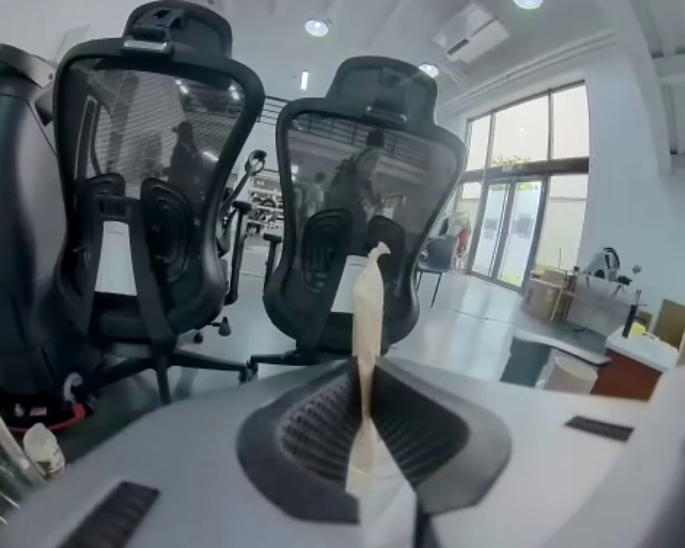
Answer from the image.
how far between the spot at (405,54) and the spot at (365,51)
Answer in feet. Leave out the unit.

3.4

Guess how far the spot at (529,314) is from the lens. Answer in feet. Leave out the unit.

8.1

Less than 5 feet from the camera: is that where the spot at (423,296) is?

no

